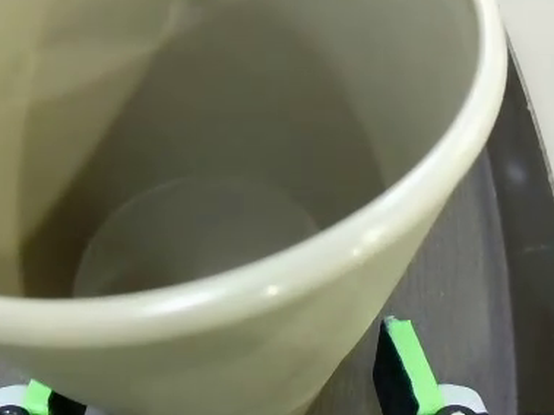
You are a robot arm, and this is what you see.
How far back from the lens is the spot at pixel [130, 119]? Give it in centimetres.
approx. 13.3 centimetres

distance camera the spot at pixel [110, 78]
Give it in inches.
approx. 4.8 inches

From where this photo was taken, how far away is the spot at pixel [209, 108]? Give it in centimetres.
approx. 13.8 centimetres

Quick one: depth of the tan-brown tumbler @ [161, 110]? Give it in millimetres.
approx. 136 millimetres

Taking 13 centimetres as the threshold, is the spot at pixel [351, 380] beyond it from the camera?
yes

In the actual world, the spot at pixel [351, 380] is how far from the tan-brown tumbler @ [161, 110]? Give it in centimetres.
approx. 11.7 centimetres

